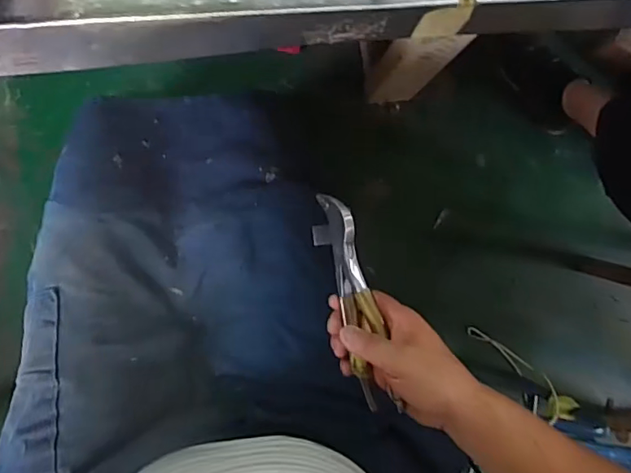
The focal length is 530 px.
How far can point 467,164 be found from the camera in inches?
45.89

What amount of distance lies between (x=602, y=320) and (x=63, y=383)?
1119 mm

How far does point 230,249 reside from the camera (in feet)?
1.932

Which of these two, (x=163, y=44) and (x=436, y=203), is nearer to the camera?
(x=163, y=44)

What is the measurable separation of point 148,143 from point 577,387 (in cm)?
106.9

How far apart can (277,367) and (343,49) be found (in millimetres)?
755

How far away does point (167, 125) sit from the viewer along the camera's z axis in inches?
25.28

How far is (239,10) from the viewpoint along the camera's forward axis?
1.365 feet

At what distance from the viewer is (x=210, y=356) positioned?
584mm

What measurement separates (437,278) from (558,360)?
0.341m

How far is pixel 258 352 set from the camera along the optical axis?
56.2 centimetres

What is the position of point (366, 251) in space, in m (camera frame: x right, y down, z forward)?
(0.109, 0.033, 1.149)

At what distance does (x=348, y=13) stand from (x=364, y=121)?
0.699 meters

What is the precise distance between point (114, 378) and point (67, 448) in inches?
2.87

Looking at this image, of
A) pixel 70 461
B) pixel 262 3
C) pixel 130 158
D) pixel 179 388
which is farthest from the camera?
pixel 130 158

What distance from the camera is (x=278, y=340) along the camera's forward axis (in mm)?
556

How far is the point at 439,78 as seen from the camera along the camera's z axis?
3.615ft

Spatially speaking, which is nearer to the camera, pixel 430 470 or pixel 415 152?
pixel 430 470

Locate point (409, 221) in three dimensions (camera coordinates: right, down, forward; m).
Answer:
(0.199, -0.032, 1.146)

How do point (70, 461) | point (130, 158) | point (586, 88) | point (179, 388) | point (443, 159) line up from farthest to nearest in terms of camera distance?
point (443, 159) → point (586, 88) → point (130, 158) → point (179, 388) → point (70, 461)

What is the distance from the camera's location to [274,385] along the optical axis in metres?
0.549

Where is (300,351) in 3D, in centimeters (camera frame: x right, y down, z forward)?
(-1.5, 11.7, 54.8)

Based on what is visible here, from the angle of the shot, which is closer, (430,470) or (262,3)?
(262,3)
